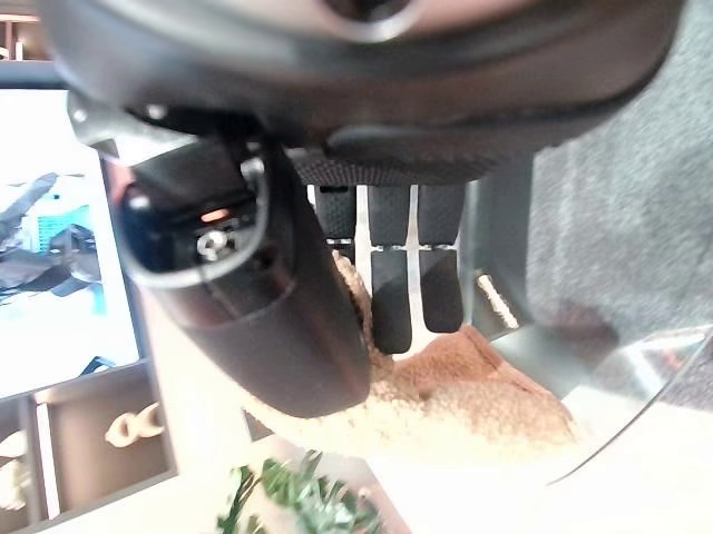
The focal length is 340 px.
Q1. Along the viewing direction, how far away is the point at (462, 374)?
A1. 12.8 centimetres

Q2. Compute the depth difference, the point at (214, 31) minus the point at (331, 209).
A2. -8.6 centimetres

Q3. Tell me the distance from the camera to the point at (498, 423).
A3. 11.9 centimetres

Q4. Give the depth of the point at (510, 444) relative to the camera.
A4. 11.8 centimetres

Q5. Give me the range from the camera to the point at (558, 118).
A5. 5.1 centimetres

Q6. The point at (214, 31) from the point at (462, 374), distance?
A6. 12.5 centimetres

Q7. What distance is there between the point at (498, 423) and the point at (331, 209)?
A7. 9.8 centimetres

